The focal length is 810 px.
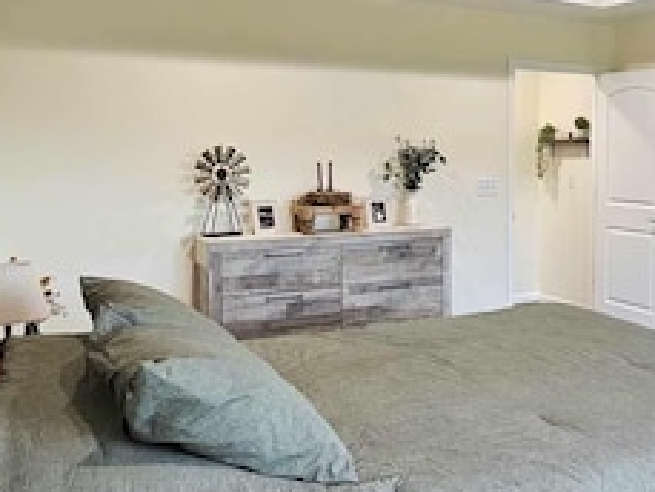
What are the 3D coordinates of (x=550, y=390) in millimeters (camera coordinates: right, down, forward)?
(638, 414, 2264)

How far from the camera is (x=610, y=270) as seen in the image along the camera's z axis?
5.82m

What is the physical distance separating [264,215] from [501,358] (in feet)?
8.62

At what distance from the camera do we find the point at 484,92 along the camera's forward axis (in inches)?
215

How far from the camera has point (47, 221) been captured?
472 centimetres

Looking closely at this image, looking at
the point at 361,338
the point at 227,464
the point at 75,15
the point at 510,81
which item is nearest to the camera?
the point at 227,464

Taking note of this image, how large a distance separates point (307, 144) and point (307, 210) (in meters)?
0.46

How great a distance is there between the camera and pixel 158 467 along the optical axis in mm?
1648

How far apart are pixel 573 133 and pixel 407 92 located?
2014 mm

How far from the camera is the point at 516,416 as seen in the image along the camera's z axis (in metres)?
2.08

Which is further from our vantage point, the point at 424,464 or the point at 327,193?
the point at 327,193

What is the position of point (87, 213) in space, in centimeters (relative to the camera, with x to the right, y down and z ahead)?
(-122, -19, 477)

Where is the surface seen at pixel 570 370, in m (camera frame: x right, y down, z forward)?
(0.75, 0.39, 2.43)

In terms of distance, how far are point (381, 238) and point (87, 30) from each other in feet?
6.33

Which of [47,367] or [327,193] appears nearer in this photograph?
[47,367]

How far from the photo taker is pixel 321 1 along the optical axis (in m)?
5.04

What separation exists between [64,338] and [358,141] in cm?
288

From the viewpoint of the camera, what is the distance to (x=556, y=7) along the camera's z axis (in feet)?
16.9

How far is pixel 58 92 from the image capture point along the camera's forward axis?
4662mm

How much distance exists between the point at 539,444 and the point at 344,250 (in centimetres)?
299

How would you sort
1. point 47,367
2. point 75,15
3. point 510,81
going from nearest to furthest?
1. point 47,367
2. point 75,15
3. point 510,81

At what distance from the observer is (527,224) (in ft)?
22.6

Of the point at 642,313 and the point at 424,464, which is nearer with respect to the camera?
the point at 424,464
